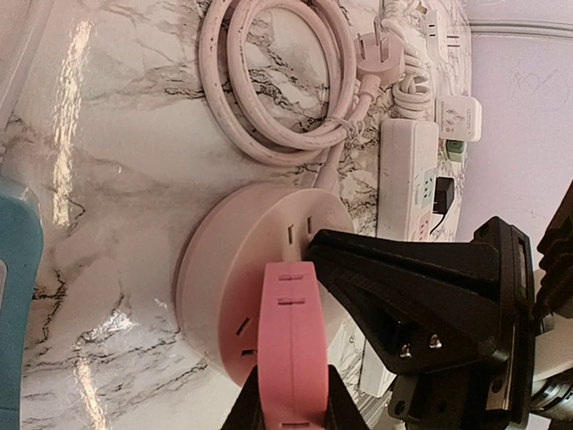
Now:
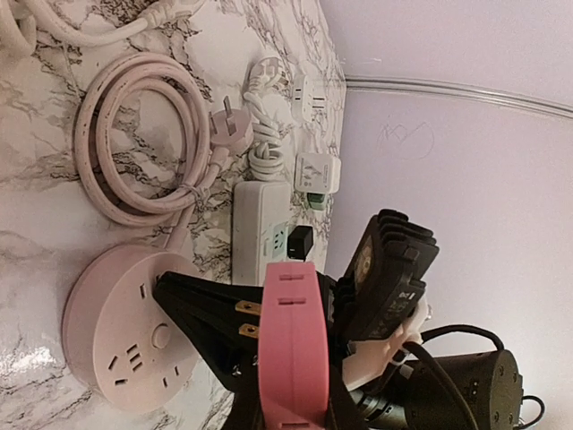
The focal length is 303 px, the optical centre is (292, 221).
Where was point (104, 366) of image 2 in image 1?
[231, 331]
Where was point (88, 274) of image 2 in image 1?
[215, 215]
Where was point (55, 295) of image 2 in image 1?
[170, 241]
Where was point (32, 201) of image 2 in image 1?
[140, 122]
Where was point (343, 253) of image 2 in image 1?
[476, 213]
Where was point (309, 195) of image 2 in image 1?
[448, 144]
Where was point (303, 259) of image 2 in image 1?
[443, 214]
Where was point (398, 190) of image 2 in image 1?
[534, 145]
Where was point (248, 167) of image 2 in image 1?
[393, 103]
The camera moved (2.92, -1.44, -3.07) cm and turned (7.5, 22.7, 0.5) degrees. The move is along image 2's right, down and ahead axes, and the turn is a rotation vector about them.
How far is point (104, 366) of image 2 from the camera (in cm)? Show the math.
Same point in image 1: (231, 331)
Lens distortion: too large to triangulate
Estimated depth: about 11.3 cm
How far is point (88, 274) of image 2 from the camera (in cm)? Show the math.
Same point in image 1: (215, 215)
Lens distortion: too large to triangulate
Estimated depth: about 12.8 cm
